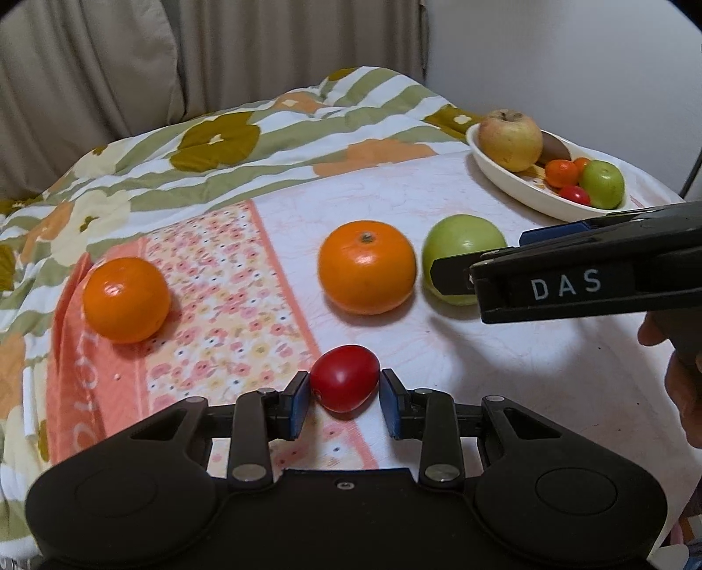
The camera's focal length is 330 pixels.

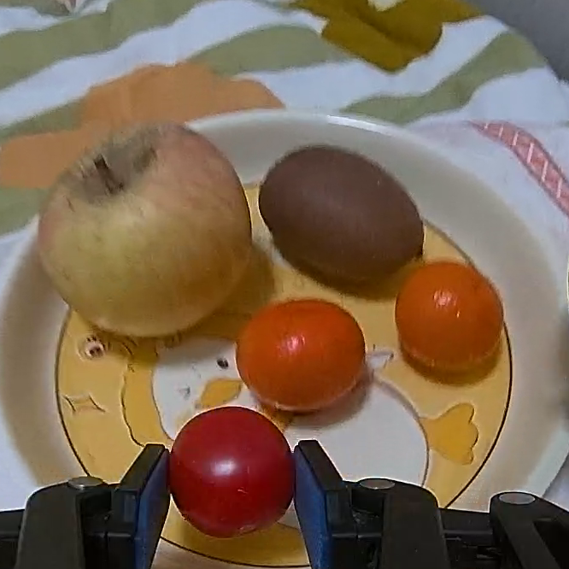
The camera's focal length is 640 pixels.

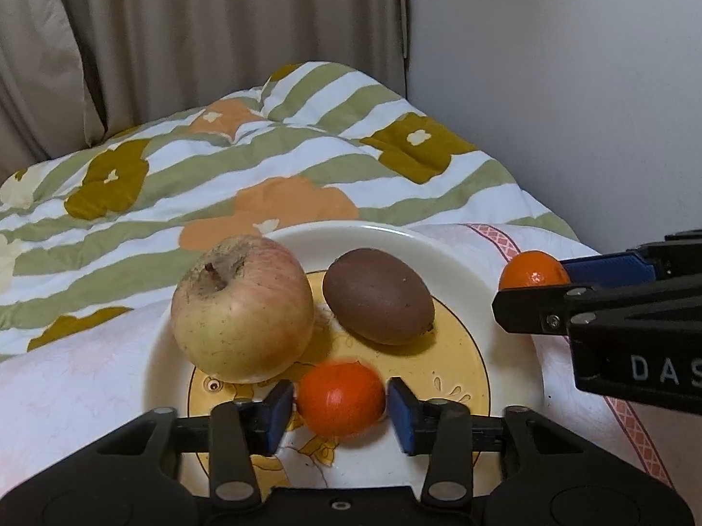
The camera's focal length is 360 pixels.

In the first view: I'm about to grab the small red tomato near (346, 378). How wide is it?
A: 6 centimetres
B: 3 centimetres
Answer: B
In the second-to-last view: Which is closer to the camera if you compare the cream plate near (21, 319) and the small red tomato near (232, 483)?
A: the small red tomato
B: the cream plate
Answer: A
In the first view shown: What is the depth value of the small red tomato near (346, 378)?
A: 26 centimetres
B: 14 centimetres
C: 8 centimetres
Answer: B
